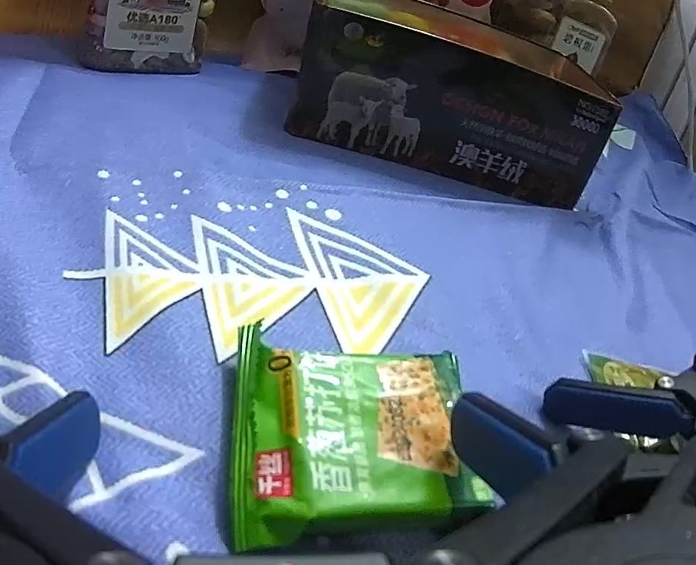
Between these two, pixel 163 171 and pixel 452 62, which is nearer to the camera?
pixel 163 171

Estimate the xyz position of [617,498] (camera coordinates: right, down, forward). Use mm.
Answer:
(50, 39, 89)

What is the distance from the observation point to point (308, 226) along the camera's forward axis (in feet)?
0.829

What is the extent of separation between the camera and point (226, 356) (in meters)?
0.182

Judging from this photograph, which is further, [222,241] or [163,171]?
[163,171]

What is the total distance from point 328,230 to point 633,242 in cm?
22.4

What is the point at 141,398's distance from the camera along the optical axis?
15.7cm

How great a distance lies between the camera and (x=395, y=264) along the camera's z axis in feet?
0.819

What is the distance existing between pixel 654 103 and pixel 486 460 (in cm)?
67.5

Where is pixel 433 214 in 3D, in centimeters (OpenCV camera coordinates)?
(4.6, -3.6, 29.3)

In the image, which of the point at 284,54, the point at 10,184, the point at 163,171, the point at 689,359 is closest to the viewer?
the point at 10,184

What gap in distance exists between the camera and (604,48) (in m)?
0.469

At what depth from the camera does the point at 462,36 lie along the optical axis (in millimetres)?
411

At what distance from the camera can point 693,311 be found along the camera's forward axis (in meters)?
0.315

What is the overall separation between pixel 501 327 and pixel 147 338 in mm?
148

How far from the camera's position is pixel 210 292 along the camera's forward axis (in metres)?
0.202

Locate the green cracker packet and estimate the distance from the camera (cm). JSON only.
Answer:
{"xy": [344, 444], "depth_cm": 15.0}

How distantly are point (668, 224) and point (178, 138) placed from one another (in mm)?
379
